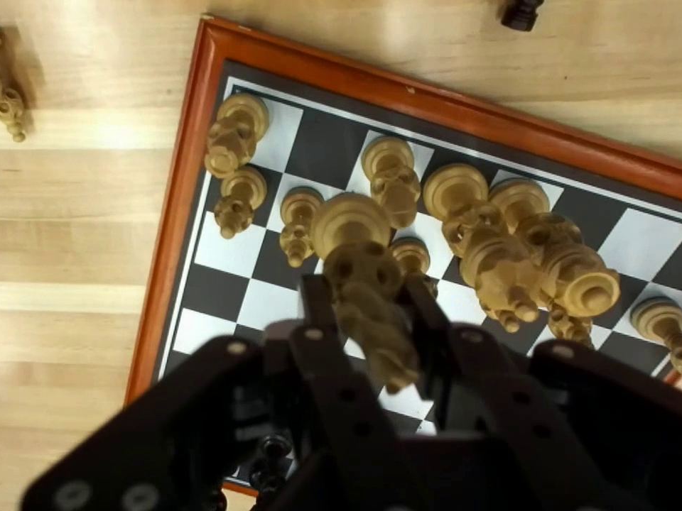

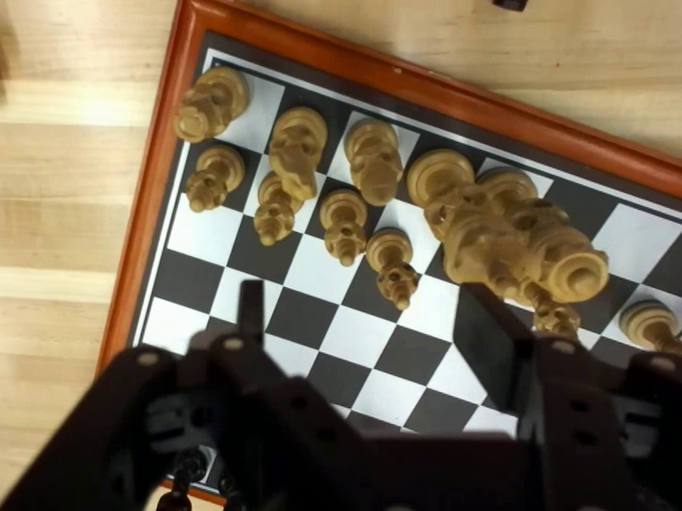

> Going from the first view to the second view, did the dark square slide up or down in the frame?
down
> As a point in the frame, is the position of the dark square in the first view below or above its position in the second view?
above
